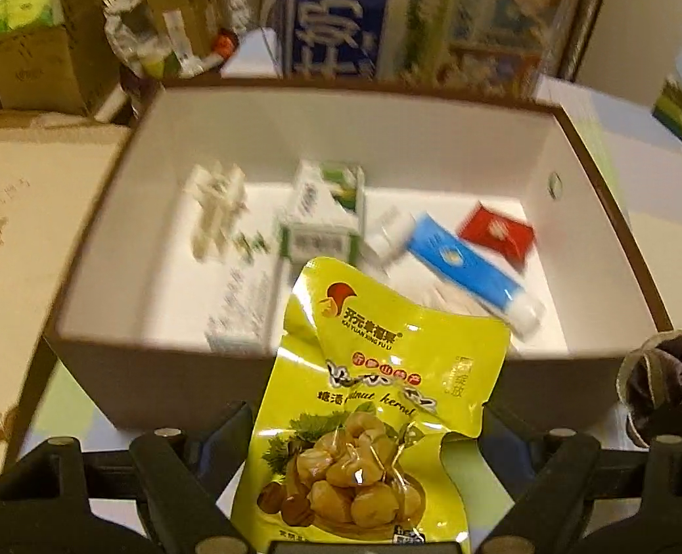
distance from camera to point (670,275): 422 millimeters
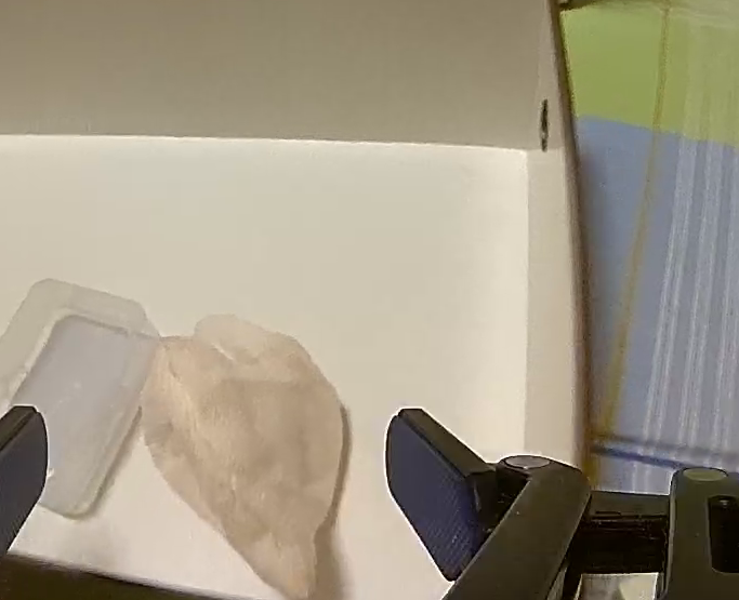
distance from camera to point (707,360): 314 millimeters
